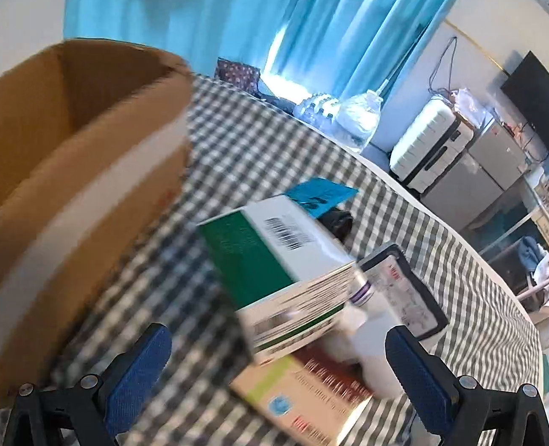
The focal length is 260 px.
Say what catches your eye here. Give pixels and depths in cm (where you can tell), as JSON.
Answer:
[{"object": "green-white box", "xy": [275, 267], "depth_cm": 15.1}, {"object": "cardboard box", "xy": [54, 182]}]

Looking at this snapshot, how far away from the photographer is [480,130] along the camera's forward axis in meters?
1.091

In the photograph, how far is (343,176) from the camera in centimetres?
33.6

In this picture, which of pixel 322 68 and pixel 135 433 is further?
pixel 322 68

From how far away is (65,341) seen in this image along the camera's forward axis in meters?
0.143

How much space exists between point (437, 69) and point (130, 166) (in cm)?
189.6

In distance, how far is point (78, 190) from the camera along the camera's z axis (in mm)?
110

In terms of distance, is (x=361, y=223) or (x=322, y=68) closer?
(x=361, y=223)

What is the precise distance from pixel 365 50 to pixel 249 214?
187.4 centimetres

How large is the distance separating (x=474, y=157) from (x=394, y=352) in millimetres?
1623

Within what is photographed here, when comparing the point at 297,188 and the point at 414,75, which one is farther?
the point at 414,75

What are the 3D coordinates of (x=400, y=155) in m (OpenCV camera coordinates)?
(0.782, -0.443, 1.469)

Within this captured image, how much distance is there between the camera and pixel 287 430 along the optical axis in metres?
0.148

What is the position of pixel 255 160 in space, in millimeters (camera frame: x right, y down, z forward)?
(-23, -78, 317)

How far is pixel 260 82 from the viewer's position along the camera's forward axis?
62.77 inches

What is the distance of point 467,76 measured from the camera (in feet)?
3.818

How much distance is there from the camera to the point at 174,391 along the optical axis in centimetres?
16.2

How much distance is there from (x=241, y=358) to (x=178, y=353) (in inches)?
2.11
